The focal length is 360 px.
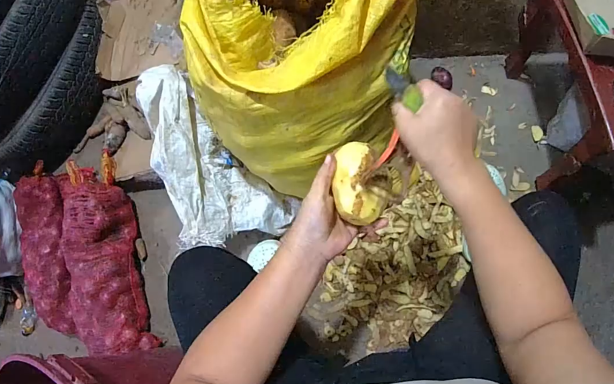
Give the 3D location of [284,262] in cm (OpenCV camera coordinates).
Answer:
(-2.4, 7.8, 38.4)

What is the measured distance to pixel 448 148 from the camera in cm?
32.1

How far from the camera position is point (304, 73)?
470 millimetres

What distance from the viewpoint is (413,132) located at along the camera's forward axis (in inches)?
13.06

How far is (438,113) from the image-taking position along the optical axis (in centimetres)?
32.2

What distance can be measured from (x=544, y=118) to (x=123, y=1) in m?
1.511

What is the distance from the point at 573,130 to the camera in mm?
720

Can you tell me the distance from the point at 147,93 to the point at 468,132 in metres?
0.698

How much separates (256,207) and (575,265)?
0.861 meters

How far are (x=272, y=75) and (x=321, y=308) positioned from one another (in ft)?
1.929

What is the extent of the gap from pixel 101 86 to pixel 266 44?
729 mm

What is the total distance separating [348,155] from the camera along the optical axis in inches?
15.75

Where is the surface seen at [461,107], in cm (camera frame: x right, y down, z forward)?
(15.5, -8.3, 32.4)

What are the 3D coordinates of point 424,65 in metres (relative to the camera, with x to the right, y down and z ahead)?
(0.341, -0.363, 0.939)

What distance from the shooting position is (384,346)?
31.45 inches

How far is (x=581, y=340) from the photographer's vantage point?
8.91 inches

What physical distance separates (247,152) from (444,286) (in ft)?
1.822

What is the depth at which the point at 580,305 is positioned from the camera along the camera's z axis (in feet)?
2.309
